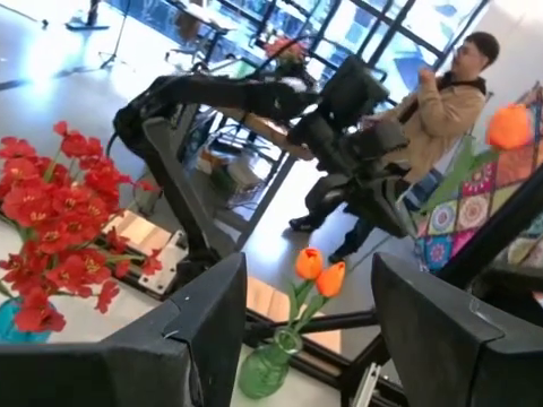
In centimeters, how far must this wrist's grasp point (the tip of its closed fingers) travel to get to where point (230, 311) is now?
3.4

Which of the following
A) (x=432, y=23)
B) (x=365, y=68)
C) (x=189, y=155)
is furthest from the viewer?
(x=432, y=23)

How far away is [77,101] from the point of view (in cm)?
286.0

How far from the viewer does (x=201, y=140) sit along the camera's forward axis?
252.6cm

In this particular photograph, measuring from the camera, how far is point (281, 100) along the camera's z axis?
1.638 ft

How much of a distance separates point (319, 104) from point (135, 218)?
0.527 metres

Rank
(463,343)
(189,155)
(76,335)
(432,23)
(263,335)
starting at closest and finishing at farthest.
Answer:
(463,343)
(76,335)
(263,335)
(189,155)
(432,23)

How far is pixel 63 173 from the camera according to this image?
1.324 feet

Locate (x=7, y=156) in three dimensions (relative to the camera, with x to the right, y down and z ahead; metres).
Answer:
(-0.291, -0.052, 0.404)

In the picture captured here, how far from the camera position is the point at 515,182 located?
2.729m

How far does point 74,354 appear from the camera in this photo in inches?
1.40

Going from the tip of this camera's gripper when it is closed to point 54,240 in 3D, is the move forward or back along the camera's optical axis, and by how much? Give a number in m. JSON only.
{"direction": "forward", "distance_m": 0.219}

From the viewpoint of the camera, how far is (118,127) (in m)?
0.583

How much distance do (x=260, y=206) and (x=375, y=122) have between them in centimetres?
164.7

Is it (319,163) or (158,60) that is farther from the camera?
(158,60)

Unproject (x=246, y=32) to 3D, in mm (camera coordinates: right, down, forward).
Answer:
(-276, -1865, 3995)

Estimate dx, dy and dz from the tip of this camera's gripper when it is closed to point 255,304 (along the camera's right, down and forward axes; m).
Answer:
(-0.047, 0.197, 0.674)

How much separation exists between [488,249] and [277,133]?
137.2 centimetres

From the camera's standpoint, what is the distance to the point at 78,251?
361mm

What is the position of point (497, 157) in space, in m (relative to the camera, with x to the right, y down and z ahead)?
(1.879, -0.381, 3.007)

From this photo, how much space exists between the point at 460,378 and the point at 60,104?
124.76 inches

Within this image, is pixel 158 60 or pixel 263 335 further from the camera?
pixel 158 60

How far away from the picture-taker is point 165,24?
4259mm

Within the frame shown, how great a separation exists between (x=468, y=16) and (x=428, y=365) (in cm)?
501.7

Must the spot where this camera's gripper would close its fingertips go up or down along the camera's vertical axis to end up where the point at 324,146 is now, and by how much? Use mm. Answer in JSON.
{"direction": "up", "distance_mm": 96}

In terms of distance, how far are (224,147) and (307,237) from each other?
92.3 centimetres

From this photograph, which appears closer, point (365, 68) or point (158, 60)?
point (365, 68)
